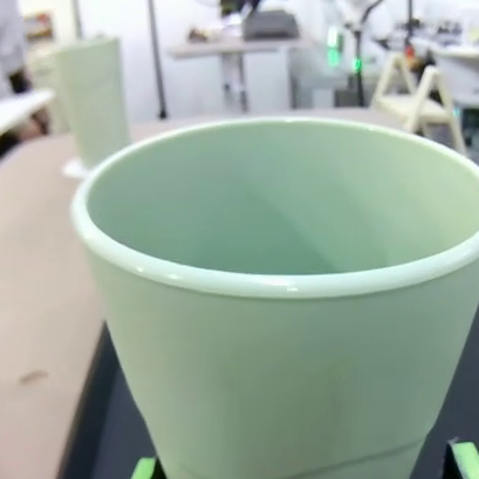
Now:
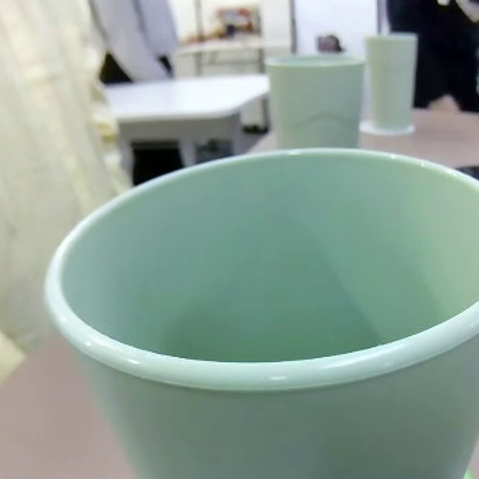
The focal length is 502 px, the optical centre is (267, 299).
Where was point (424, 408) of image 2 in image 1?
on the gripper
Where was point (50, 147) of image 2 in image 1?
out of view
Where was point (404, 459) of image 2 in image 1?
on the gripper
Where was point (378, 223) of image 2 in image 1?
moved
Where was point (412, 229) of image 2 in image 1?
moved
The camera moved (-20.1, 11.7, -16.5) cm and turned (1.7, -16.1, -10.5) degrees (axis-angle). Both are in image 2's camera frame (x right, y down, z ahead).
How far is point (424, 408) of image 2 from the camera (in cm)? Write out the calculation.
Match in image 1: it moves with the camera, so can't triangulate
Depth ≈ 6.3 cm
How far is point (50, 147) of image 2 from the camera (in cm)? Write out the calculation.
Match in image 1: out of view, so can't triangulate
Depth ≈ 53.0 cm
